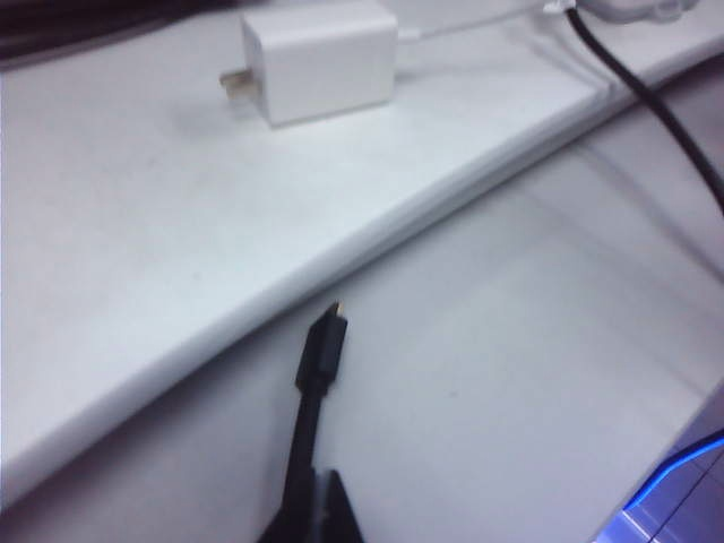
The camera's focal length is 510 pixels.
### am i right that the spot at (363, 72) is further from camera than the spot at (233, 307)
yes

### Is it the case that the spot at (367, 281) is closer to the camera than the spot at (515, 31)?
yes

### Give me the depth of the spot at (360, 365). [centimetres]
Depth: 21.9 centimeters.

